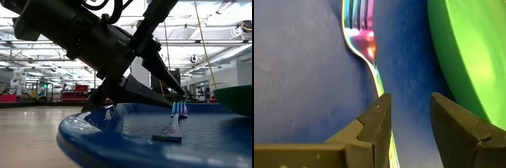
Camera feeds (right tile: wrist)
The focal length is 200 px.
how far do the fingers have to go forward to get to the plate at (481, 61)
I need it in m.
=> 0.142 m in the pointing direction.
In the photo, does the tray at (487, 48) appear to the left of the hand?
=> No
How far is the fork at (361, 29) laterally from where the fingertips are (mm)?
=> Probably 29 mm to the left.
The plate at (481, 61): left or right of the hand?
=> Going by the photo, right.
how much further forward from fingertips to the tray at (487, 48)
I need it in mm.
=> Something like 170 mm.
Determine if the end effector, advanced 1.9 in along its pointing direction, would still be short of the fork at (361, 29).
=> No
